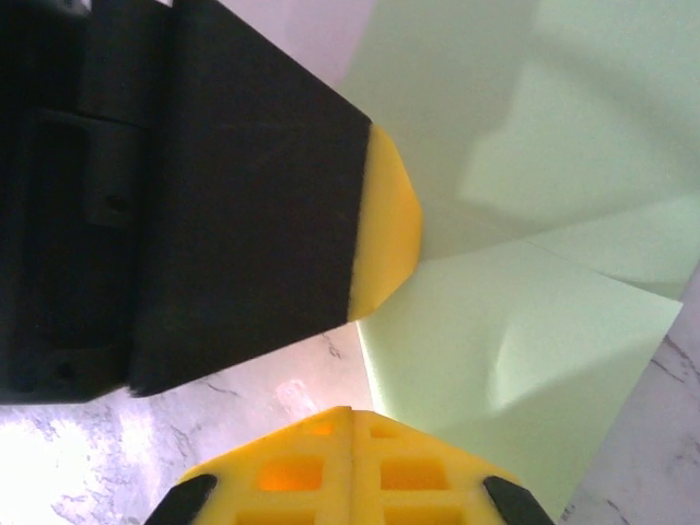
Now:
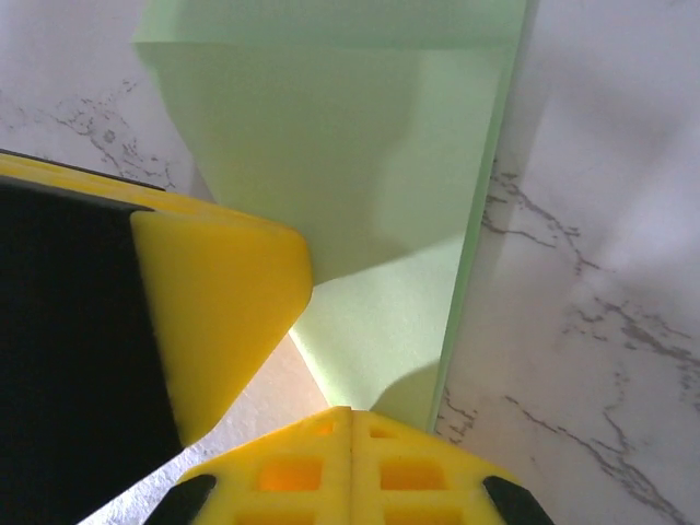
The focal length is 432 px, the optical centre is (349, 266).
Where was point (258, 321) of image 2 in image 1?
moved
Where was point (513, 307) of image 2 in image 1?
[631, 422]
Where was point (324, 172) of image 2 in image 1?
[476, 256]
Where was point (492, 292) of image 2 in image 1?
[614, 404]
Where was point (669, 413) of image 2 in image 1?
out of view
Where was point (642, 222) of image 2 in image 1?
out of view
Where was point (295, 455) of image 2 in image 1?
moved
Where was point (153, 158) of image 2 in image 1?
hidden
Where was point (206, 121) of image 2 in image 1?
hidden
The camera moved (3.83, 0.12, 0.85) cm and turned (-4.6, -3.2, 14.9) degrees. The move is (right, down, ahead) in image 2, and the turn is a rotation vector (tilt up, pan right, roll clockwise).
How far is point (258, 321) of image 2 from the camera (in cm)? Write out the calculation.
Match in image 1: it moved, so can't triangulate
Estimated depth ≈ 7.4 cm
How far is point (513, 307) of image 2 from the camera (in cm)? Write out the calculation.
Match in image 1: (631, 422)
Lens distortion: small
With the camera's turn undone = (631, 422) rotated by (4.6, 3.2, -14.9) degrees = (688, 308)
Parallax in x = 688 − 513 = 175 px
Pixels from centre = 688 − 349 = 339 px
Depth = (focal length × move right − pixels from centre × move ahead) ÷ parallax = (432 × 3.83 − 339 × 0.85) ÷ 175 = (1654.56 − 288.15) ÷ 175 = 1366.41 ÷ 175 = 7.8 cm
